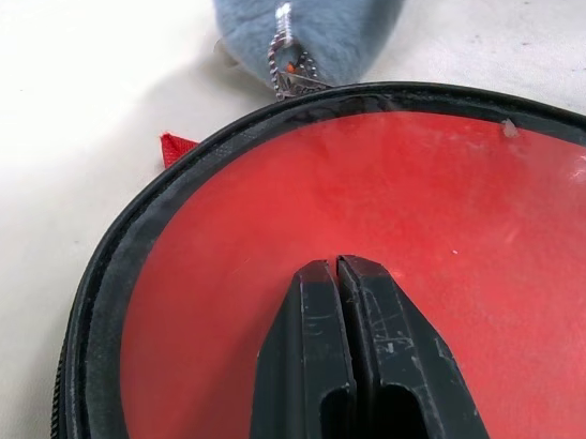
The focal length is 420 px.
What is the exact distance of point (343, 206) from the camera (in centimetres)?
12.2

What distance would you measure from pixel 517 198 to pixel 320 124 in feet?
0.210

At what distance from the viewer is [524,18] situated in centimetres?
23.2

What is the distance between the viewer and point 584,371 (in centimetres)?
9.5

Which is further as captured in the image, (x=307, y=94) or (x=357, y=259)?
(x=307, y=94)

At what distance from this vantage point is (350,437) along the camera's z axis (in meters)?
0.060

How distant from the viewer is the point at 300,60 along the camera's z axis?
0.506 ft

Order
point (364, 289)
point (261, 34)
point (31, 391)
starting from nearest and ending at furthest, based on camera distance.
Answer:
point (364, 289), point (31, 391), point (261, 34)

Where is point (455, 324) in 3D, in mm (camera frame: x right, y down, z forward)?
(39, 26, 101)

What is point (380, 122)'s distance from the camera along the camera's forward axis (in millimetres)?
140

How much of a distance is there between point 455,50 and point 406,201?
13.4cm

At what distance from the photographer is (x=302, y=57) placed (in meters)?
0.154

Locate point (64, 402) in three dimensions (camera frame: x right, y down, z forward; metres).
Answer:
(-0.045, 0.036, 0.082)

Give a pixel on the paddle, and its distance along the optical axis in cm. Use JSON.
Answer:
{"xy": [420, 278], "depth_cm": 10.9}

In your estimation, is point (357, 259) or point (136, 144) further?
point (136, 144)

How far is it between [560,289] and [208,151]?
0.342 ft

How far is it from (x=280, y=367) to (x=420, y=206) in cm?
7.5

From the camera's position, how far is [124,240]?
108mm
